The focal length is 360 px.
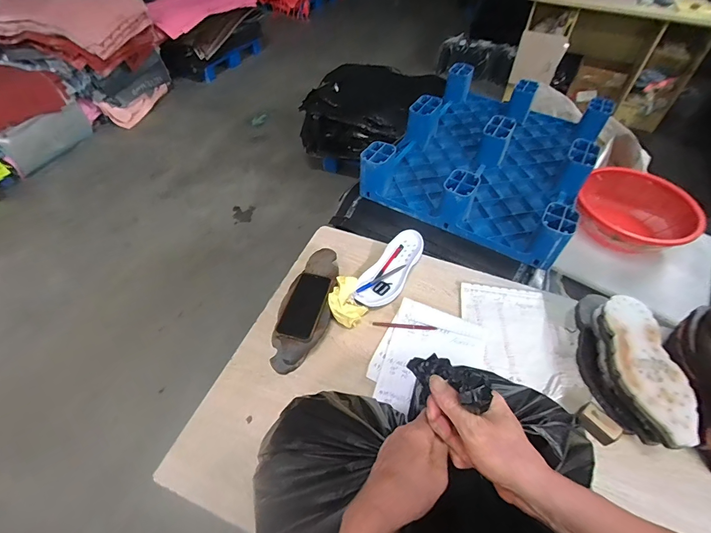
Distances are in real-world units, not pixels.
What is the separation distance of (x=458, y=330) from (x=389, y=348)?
0.523ft

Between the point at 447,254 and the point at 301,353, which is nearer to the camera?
the point at 301,353

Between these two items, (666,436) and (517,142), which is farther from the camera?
(517,142)

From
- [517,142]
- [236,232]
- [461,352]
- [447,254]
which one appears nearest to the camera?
[461,352]

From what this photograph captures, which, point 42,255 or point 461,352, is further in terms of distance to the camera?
point 42,255

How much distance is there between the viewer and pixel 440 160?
1.254 metres

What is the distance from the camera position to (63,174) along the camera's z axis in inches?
86.75

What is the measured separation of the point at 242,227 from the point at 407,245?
52.68 inches

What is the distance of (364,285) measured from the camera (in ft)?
2.794

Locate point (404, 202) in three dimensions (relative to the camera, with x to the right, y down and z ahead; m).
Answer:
(0.148, -0.196, 1.103)

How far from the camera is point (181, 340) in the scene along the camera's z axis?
158.2cm

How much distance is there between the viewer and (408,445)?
369 millimetres

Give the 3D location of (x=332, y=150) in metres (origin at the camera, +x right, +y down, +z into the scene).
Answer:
(-0.136, -0.684, 2.143)

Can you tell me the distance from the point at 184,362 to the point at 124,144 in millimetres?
1702

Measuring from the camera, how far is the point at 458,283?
2.933 ft

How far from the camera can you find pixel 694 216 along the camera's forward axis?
1.260m

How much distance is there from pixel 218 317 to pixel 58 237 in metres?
1.015

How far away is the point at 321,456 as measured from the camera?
0.493 meters

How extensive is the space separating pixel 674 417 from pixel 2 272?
2553 mm

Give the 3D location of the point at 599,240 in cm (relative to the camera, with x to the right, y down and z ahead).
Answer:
(87.5, -9.4, 130.1)

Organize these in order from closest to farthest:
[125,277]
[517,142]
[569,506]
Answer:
[569,506], [517,142], [125,277]

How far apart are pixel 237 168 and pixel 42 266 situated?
1.152 metres

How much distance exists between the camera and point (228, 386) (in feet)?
2.409
